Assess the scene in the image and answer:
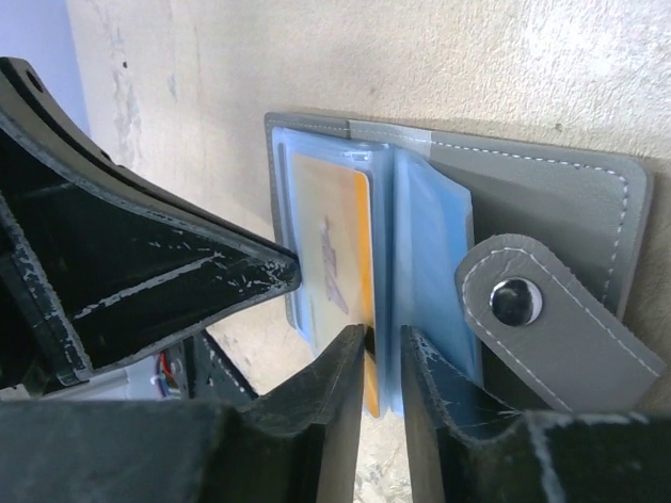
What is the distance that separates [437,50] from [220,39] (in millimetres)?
151

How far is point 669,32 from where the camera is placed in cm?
8.0

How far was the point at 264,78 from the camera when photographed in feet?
0.692

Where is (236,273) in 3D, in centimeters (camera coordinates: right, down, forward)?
(-3.7, 0.8, 17.9)

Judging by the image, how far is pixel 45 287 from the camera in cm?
14.7

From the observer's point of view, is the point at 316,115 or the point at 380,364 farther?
the point at 316,115

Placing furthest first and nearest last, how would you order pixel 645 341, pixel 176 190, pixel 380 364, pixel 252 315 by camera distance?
pixel 176 190
pixel 252 315
pixel 380 364
pixel 645 341

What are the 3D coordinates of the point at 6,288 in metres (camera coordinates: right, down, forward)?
(-0.097, 0.011, 0.147)

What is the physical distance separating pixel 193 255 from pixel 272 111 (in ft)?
0.259

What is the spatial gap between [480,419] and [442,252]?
0.058 metres

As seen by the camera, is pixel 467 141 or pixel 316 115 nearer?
pixel 467 141

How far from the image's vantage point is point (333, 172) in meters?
0.148

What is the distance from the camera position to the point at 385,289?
0.141 m

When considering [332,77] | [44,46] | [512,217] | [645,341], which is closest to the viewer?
[645,341]

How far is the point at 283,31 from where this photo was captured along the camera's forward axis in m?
0.190

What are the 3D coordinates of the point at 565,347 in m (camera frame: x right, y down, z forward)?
(0.047, 0.020, 0.089)

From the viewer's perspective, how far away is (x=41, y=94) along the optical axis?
0.163m

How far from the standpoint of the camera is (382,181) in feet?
0.434

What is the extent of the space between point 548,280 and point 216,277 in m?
0.123

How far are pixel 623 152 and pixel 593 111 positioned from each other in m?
0.011

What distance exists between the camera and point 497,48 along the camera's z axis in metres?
0.111

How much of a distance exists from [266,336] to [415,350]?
178 mm
